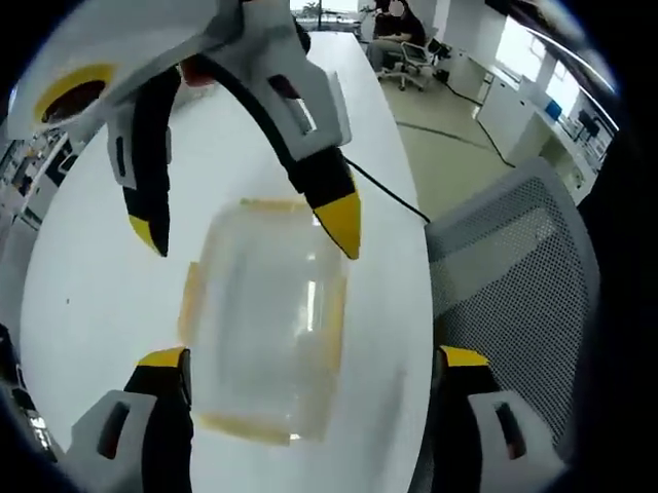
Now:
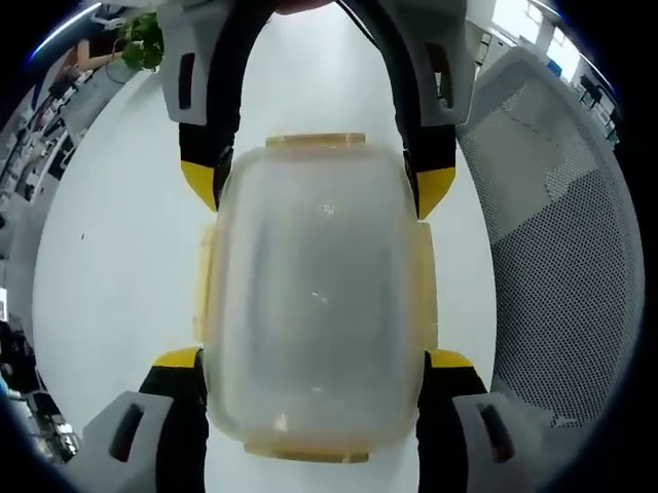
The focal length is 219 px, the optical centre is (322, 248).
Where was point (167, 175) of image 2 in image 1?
[136, 282]
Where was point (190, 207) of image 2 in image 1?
[158, 333]
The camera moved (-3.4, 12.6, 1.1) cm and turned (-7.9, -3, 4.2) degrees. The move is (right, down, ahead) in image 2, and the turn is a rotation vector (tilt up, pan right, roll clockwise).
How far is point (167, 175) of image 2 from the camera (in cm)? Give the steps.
In image 1: (136, 282)
Lens distortion: too large to triangulate
Depth ≈ 21.4 cm
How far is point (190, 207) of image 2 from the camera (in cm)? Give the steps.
In image 1: (158, 333)
Lens distortion: too large to triangulate
Depth ≈ 19.5 cm
